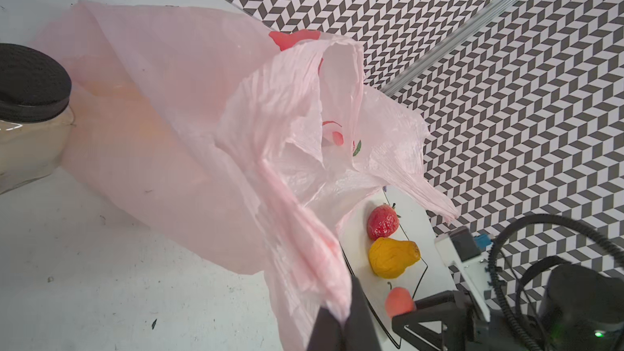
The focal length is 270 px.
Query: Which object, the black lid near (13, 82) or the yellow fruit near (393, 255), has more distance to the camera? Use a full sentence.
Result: For the black lid near (13, 82) versus the yellow fruit near (393, 255), the deeper object is the yellow fruit.
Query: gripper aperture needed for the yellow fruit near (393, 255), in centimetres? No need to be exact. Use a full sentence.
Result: The span of the yellow fruit near (393, 255) from edge to edge is 8 centimeters.
